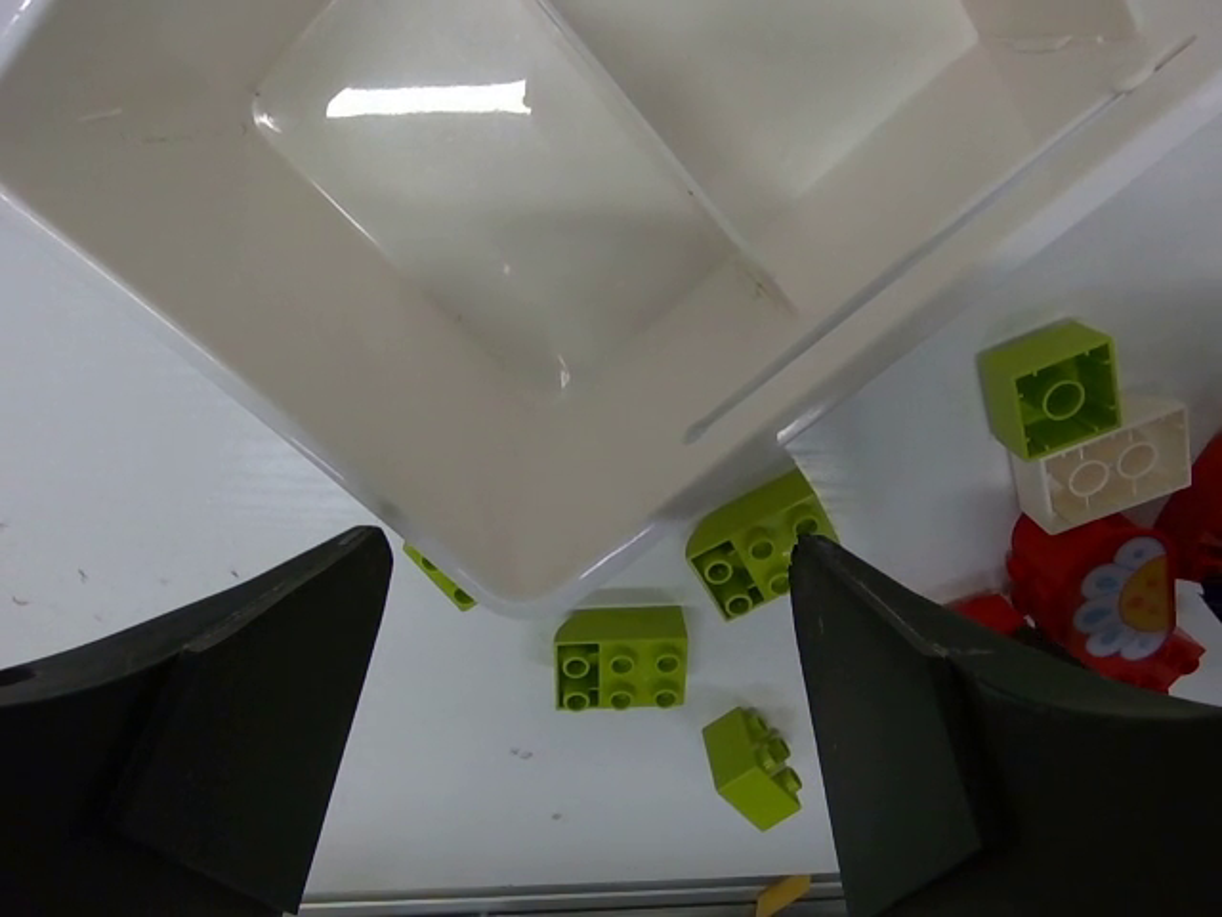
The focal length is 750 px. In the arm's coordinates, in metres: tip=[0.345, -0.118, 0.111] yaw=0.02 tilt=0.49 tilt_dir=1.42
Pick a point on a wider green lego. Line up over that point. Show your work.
Wider green lego: at (621, 658)
Where the gripper would land: (571, 451)
Error right in the image ≈ 0.017 m
Error up in the image ≈ -0.090 m
Image right, in the arm's axes = (cos(yaw), sin(yaw)) = (cos(0.02), sin(0.02)) = (1.000, 0.020)
Image up, in the arm's axes = (-sin(yaw), cos(yaw)) = (-0.020, 1.000)
Move = error right × image right + error up × image up = 0.017 × (1.000, 0.020) + (-0.090) × (-0.020, 1.000) = (0.019, -0.090) m
New position = tip + move = (0.345, -0.118) + (0.019, -0.090) = (0.364, -0.208) m
Length of the move = √(0.019² + (-0.090)²) = 0.092 m
Lined up before moving (within 0.02 m)? 0.092 ≥ 0.02, so no
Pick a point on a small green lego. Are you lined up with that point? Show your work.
Small green lego: at (1051, 383)
Where the gripper would land: (571, 451)
Error right in the image ≈ 0.148 m
Error up in the image ≈ 0.008 m
Image right, in the arm's axes = (cos(yaw), sin(yaw)) = (cos(0.02), sin(0.02)) = (1.000, 0.020)
Image up, in the arm's axes = (-sin(yaw), cos(yaw)) = (-0.020, 1.000)
Move = error right × image right + error up × image up = 0.148 × (1.000, 0.020) + 0.008 × (-0.020, 1.000) = (0.148, 0.011) m
New position = tip + move = (0.345, -0.118) + (0.148, 0.011) = (0.493, -0.107) m
Length of the move = √(0.148² + 0.011²) = 0.148 m
Lined up (within 0.02 m)? 0.148 ≥ 0.02, so no
